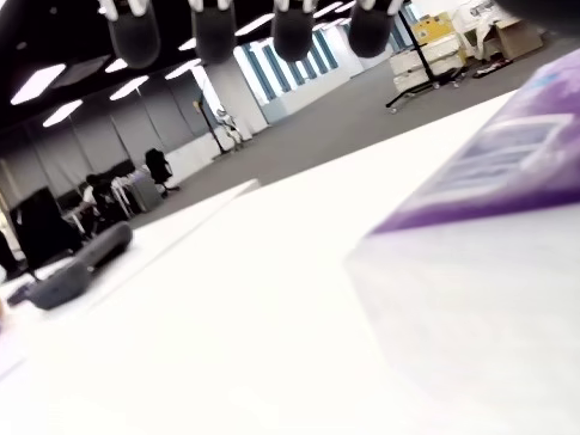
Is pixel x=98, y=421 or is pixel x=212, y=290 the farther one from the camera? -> pixel x=212, y=290
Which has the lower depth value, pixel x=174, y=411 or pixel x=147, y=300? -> pixel x=174, y=411
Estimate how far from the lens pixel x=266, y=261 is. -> around 345 mm
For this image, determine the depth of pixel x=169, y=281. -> around 416 mm
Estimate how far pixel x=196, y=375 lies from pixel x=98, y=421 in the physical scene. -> around 58 mm
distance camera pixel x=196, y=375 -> around 227 mm
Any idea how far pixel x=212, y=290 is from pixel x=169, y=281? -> around 91 mm
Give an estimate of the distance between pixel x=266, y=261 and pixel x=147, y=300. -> around 114 mm
